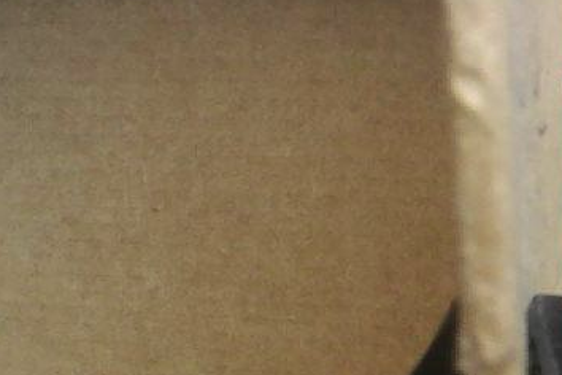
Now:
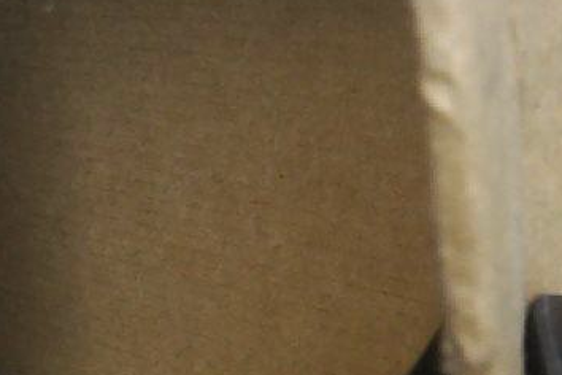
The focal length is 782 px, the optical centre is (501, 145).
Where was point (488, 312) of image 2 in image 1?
moved
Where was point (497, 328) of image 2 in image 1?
moved
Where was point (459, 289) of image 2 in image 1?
moved
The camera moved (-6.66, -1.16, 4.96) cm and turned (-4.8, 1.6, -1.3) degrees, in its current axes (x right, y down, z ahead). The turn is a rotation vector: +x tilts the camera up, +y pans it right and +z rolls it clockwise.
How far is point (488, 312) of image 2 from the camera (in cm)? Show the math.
In image 1: it moved, so can't triangulate
Depth ~ 8.9 cm
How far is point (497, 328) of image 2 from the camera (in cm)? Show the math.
In image 1: it moved, so can't triangulate
Depth ~ 9.1 cm
